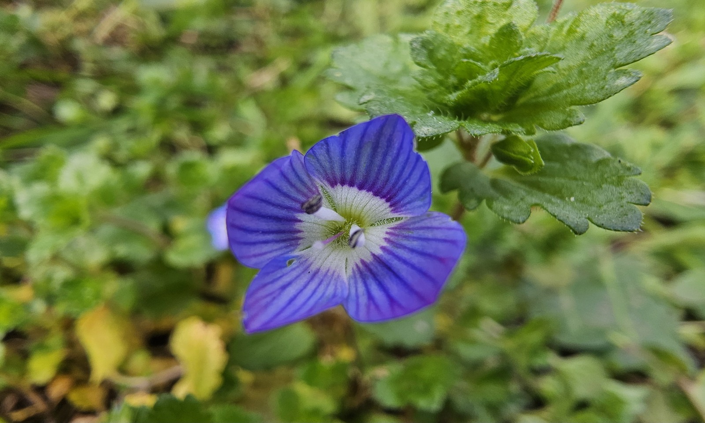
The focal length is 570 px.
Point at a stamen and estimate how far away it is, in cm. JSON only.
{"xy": [320, 209], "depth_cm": 2.9}
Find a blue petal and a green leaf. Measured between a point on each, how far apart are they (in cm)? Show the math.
Blue petal: pixel (376, 164), depth ~ 2.7 cm
Green leaf: pixel (559, 187), depth ~ 2.9 cm
Gap in the image plane ~ 1.0 cm
Depth gap = 2.9 - 2.7 = 0.2 cm
Straight-line distance = sqrt(gap in the image plane**2 + depth gap**2) = sqrt(1.0**2 + 0.2**2) = 1.0 cm
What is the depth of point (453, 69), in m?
0.028
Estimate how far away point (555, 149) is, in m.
0.030
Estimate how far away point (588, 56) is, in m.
0.027
